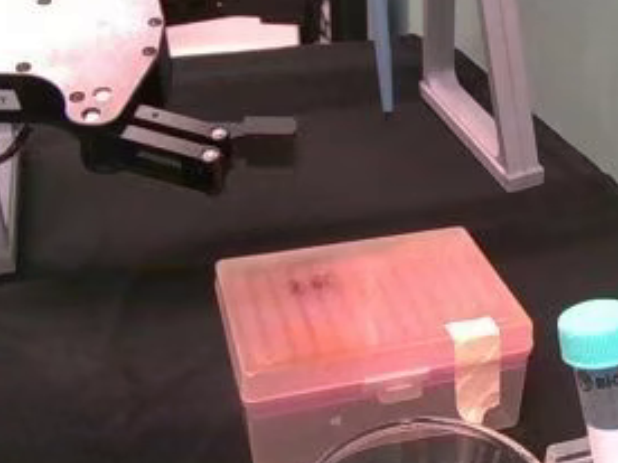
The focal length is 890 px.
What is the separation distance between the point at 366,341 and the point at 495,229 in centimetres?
18.8

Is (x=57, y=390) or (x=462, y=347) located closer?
(x=462, y=347)

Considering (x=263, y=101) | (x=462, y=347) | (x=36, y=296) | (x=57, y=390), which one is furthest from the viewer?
(x=263, y=101)

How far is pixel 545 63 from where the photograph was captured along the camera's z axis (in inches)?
45.48

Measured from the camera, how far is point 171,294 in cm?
46.3

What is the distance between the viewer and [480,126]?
59.4cm

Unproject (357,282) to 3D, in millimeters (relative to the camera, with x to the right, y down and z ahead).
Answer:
(21, 22, 376)

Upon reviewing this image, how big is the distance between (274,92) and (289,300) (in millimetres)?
348

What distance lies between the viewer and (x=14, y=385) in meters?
0.41

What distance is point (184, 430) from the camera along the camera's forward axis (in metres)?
0.38

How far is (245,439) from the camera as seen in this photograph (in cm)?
37.1

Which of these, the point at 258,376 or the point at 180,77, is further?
the point at 180,77

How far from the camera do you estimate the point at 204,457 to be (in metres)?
0.36

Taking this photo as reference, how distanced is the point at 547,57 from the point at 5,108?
0.94 m

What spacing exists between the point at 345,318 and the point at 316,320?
0.46 inches

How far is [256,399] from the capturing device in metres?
0.33

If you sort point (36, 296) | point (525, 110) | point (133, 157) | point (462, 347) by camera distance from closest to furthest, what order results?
point (133, 157)
point (462, 347)
point (36, 296)
point (525, 110)

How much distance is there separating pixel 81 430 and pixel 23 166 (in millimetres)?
257

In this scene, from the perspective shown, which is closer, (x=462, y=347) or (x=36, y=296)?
(x=462, y=347)

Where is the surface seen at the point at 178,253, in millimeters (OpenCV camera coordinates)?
(-70, 12, 497)

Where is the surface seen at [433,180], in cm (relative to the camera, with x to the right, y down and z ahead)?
(8.0, -3.3, 55.9)

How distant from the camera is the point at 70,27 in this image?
32.8cm

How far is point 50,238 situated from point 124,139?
22.4cm
